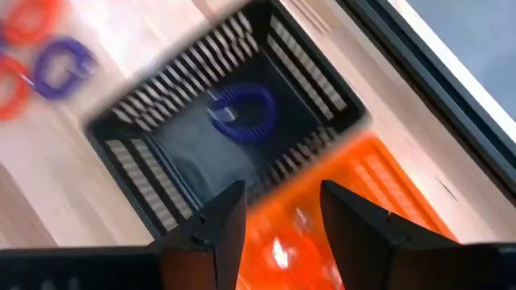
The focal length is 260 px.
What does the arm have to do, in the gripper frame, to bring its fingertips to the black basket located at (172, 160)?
Left 8.5 cm, down 3.2 cm and forward 10.4 cm.
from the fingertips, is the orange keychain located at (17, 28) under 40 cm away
Yes.
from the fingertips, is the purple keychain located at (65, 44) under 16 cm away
No.
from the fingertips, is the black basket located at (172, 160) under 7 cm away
No.
